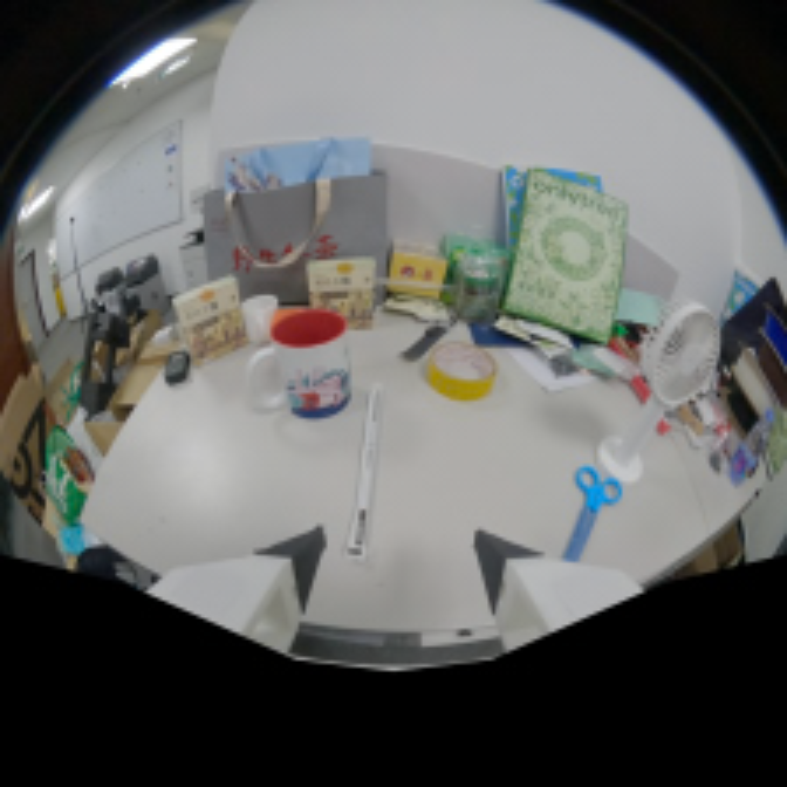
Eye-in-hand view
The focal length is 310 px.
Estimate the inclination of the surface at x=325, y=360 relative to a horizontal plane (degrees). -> About 88 deg.
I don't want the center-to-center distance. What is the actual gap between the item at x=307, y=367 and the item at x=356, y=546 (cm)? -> About 2.1 centimetres.
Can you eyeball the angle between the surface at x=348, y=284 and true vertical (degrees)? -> About 3 deg.
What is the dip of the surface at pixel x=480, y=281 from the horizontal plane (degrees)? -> About 77 deg.
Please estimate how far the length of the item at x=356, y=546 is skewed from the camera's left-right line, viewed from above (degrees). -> About 87 deg.
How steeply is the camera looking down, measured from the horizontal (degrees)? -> About 41 deg.
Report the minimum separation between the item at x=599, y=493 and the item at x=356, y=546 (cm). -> About 16.5 centimetres.
